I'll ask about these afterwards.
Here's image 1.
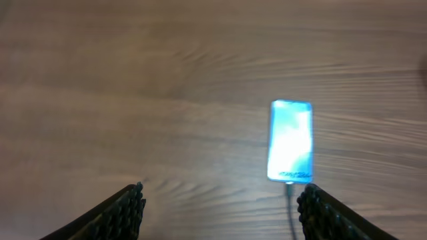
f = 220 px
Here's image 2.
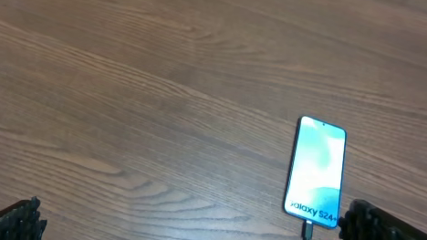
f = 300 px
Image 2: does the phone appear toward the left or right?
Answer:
right
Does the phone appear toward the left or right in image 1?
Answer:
right
